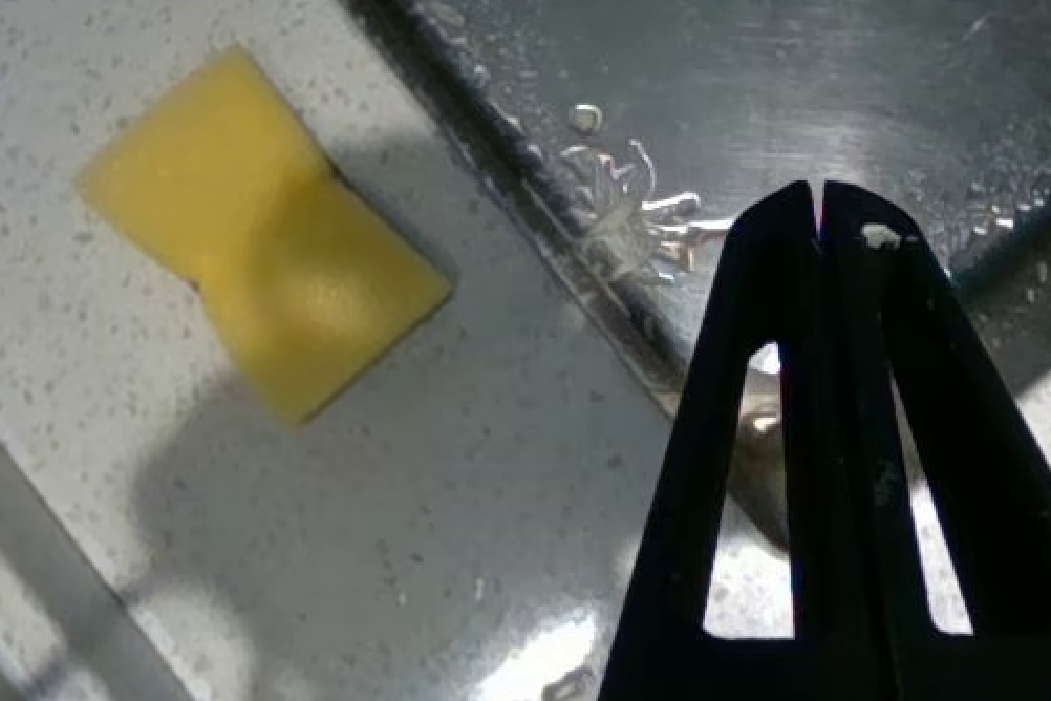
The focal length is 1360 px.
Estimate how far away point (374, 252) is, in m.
0.382
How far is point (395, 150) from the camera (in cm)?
40.0
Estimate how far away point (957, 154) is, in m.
0.630
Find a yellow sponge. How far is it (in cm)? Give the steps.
Location: (267, 236)
Endpoints: (149, 107), (374, 362)
Span in pixels = √((374 − 149)² + (362 − 107)²) = 340 px
Actual span ≈ 9.7 cm
Depth = focal length × actual span ÷ span in pixels = 1360 × 9.7 ÷ 340 = 38.8 cm
